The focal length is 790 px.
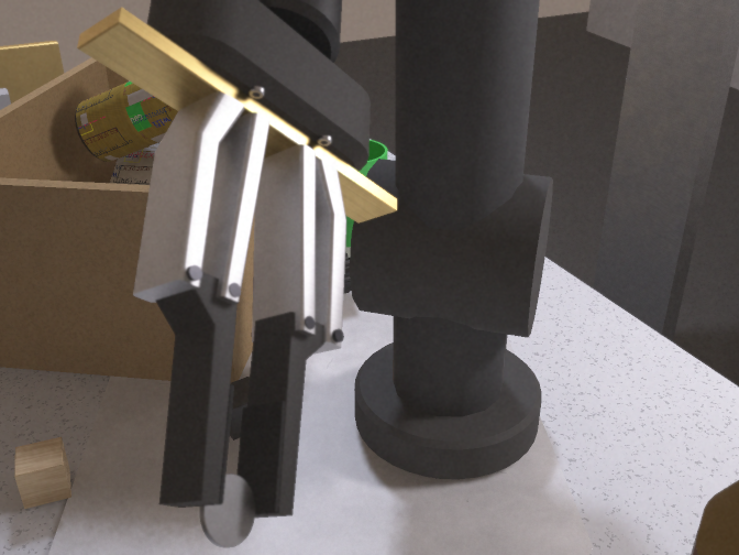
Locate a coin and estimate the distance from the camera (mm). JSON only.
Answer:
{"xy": [230, 514], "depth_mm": 222}

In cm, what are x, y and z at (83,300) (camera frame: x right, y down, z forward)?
(-22.7, 1.8, 62.4)

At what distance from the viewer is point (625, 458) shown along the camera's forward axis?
573 mm

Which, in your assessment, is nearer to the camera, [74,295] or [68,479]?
[68,479]

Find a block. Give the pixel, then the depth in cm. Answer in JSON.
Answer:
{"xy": [42, 472], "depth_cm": 52.2}

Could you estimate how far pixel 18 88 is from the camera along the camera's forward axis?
2.449 metres

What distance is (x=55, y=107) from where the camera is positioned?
810 millimetres

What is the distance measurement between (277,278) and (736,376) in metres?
2.169

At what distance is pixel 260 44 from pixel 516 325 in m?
0.295

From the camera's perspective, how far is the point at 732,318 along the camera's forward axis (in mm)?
2399

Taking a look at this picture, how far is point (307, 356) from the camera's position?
252 mm

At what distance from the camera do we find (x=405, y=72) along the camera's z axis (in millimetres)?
454

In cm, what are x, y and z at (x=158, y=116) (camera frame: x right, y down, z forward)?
(-20.5, -15.7, 76.7)

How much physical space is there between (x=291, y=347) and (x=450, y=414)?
0.329 m

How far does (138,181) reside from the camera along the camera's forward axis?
0.817 metres

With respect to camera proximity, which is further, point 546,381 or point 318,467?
point 546,381

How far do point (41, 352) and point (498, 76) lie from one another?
44.6 centimetres

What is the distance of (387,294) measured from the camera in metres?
0.510
